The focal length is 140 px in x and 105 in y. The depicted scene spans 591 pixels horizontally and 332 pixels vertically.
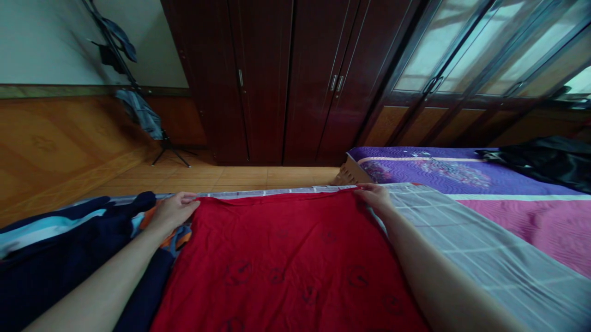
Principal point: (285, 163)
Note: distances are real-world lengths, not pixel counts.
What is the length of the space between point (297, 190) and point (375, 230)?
0.687 ft

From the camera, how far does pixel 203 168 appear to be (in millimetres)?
1618

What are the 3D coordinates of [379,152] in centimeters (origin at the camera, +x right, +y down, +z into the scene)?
(68.5, -10.8, 105.2)

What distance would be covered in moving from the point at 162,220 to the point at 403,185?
0.630 metres

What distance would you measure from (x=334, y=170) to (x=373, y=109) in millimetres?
866

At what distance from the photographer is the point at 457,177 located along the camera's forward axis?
0.825 m

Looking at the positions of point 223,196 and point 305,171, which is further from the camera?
point 305,171

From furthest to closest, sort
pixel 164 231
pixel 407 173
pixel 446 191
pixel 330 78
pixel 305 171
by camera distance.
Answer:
1. pixel 305 171
2. pixel 330 78
3. pixel 407 173
4. pixel 446 191
5. pixel 164 231

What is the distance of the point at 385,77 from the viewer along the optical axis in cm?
106.9

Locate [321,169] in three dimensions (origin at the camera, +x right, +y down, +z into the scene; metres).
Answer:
(0.411, 0.088, 1.683)

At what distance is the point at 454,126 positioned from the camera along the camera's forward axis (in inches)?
52.59

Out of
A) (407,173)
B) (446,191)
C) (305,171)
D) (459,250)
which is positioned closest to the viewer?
(459,250)

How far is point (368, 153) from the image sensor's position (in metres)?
1.043

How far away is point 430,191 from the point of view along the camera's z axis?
43.5cm

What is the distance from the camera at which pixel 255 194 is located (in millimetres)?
399

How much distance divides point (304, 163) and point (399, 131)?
1031mm

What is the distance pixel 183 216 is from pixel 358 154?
1099mm

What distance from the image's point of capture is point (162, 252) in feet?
0.758

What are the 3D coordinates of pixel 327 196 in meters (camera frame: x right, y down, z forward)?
(0.112, 0.116, 0.384)

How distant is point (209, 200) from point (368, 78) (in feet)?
4.763

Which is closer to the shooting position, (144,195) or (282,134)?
(144,195)

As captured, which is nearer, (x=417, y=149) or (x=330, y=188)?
(x=330, y=188)

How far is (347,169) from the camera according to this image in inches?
45.70
